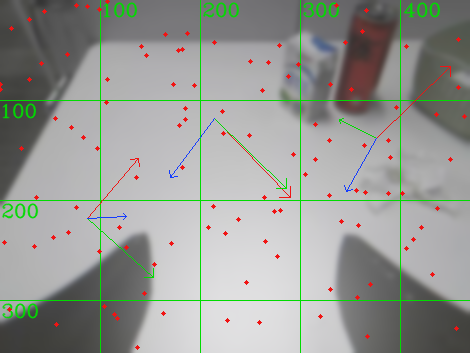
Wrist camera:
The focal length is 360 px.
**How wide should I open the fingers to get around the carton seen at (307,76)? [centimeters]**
about 7.1 centimeters

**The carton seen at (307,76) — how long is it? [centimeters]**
about 11.3 centimeters

